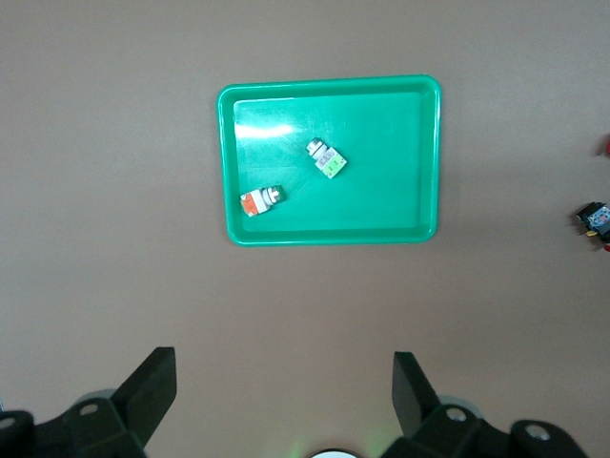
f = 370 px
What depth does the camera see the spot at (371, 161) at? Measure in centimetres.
About 59.2 cm from the camera.
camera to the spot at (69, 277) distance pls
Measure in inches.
I'd say 26.2 in.
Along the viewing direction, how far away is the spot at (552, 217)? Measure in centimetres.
Approximately 59.6 cm.
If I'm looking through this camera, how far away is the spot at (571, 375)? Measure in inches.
Its depth is about 25.8 in.
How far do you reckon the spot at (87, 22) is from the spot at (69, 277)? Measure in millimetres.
About 427 mm apart.
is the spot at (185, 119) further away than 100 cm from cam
No.
